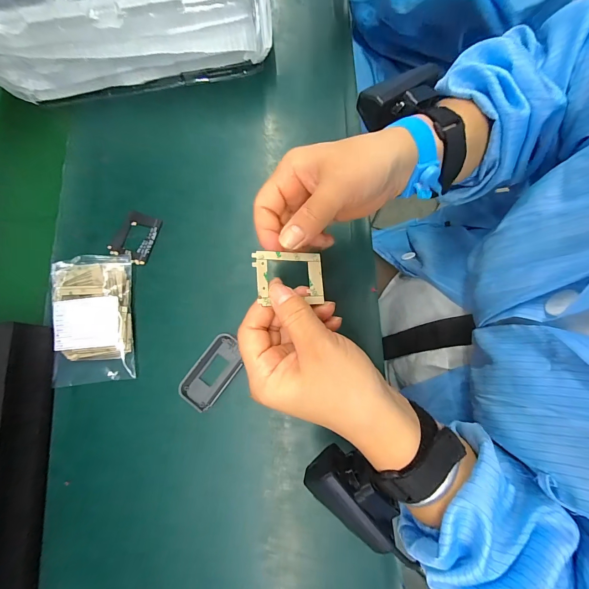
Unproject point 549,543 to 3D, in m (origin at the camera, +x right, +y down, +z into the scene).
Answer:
(0.154, 0.151, 0.187)

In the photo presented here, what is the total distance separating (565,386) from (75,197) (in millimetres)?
485

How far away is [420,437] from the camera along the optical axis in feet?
0.650

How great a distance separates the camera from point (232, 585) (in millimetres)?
275

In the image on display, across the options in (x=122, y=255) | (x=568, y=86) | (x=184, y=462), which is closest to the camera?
(x=568, y=86)

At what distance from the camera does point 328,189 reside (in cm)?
21.1

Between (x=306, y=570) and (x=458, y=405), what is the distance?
21.6 centimetres

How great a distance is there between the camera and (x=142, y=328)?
0.331 m

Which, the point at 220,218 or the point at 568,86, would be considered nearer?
the point at 568,86

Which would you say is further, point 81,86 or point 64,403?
point 81,86

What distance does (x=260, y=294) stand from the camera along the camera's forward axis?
219 millimetres

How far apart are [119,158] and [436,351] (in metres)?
0.440

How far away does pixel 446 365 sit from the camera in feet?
1.129

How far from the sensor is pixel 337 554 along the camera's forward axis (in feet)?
0.934

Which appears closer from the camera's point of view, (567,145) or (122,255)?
(567,145)

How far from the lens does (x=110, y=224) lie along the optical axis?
35.5 cm

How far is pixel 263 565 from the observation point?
0.279 m

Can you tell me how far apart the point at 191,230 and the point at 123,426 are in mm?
215

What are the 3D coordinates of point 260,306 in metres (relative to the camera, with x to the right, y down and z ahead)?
(-0.023, 0.008, 0.217)

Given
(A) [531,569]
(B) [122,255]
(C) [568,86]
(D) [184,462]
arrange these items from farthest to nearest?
(B) [122,255], (D) [184,462], (C) [568,86], (A) [531,569]

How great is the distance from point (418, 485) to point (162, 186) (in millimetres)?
379

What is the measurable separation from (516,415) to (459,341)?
128 millimetres

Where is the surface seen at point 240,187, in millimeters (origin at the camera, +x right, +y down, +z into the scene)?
(-63, -126, 364)
